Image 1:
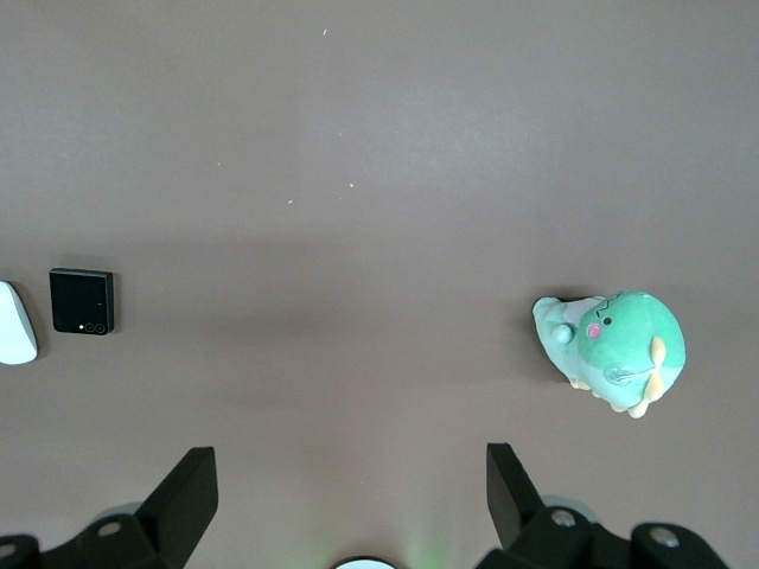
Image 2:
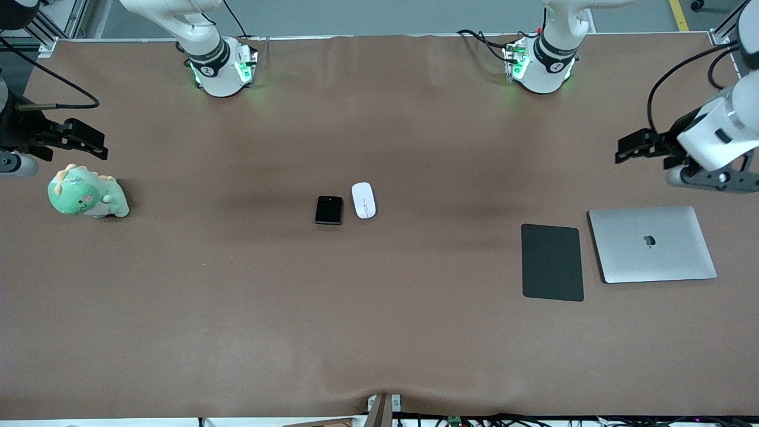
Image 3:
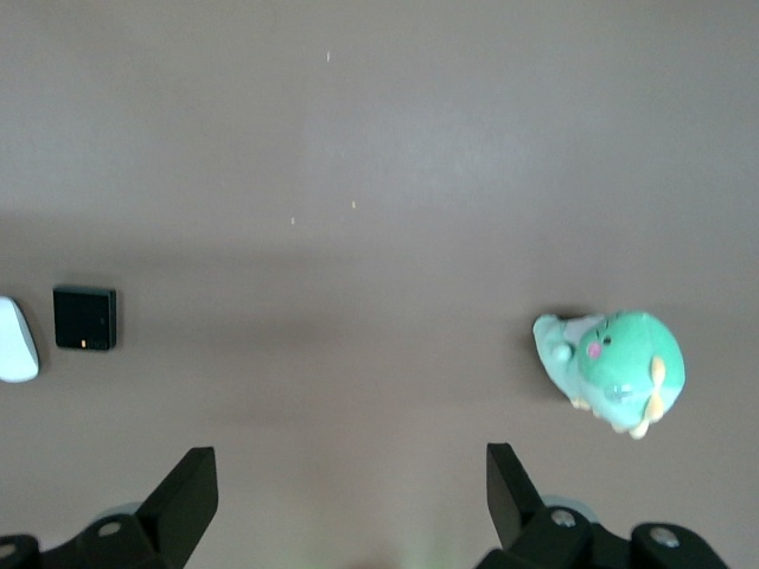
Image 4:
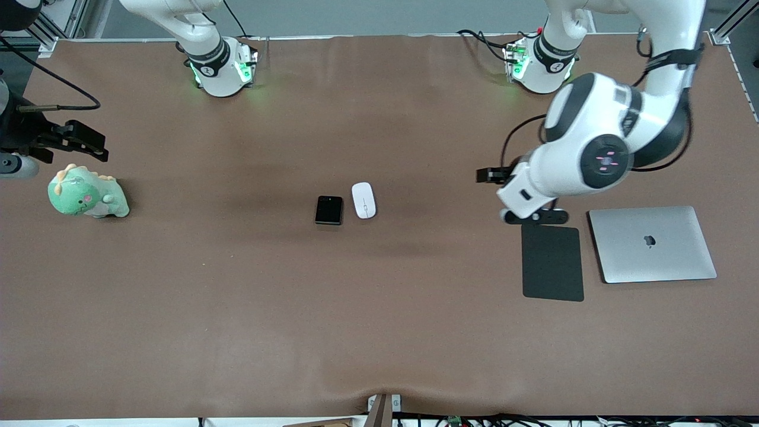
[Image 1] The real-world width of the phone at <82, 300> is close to 7.9 cm.
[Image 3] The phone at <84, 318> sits 59.2 cm from the camera.
